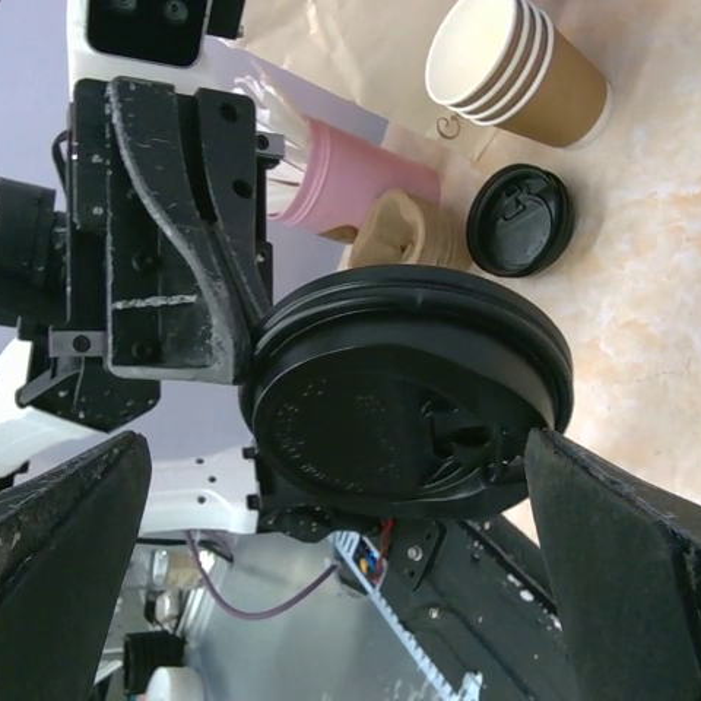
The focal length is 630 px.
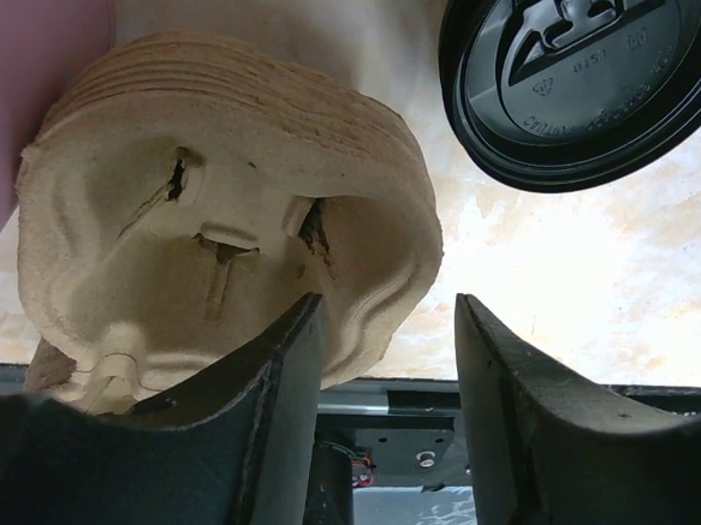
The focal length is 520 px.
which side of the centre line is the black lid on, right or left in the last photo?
Right
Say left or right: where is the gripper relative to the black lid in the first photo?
Left
